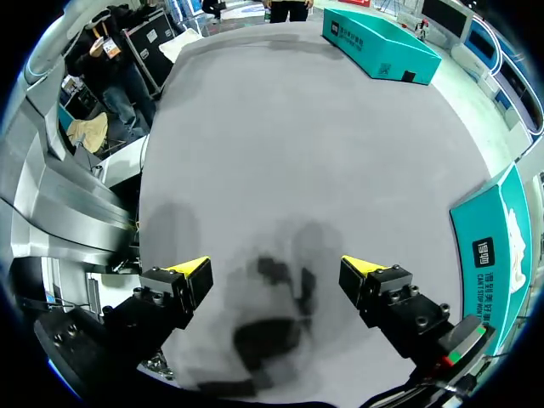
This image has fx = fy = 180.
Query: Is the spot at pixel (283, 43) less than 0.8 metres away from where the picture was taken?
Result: yes
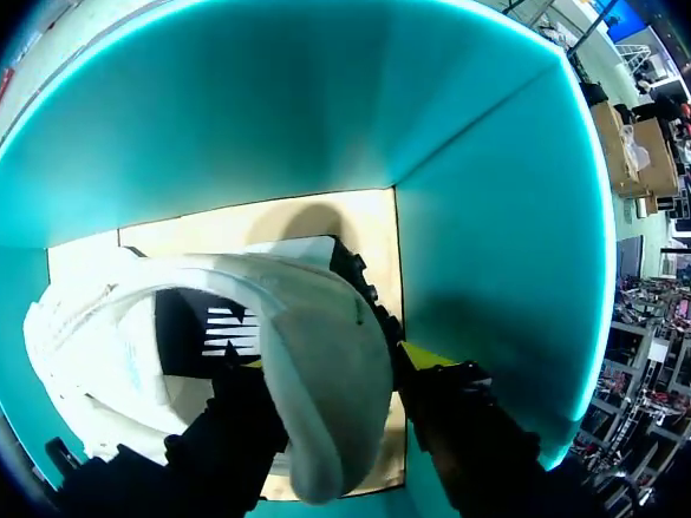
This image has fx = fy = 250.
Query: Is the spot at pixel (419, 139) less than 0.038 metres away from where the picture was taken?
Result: no
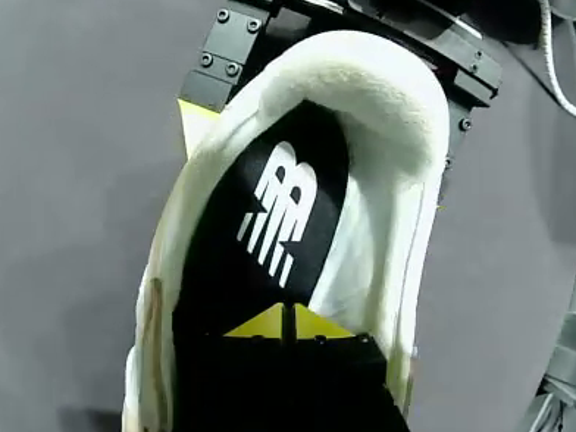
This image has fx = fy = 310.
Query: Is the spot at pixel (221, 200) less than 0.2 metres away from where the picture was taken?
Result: yes
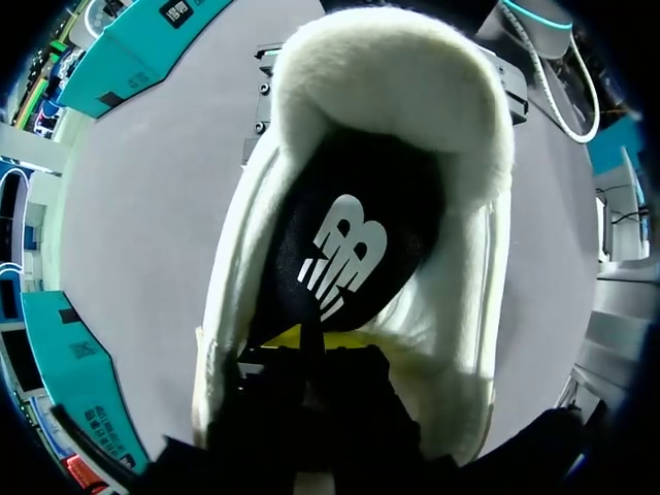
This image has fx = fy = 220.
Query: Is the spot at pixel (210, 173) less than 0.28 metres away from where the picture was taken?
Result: yes
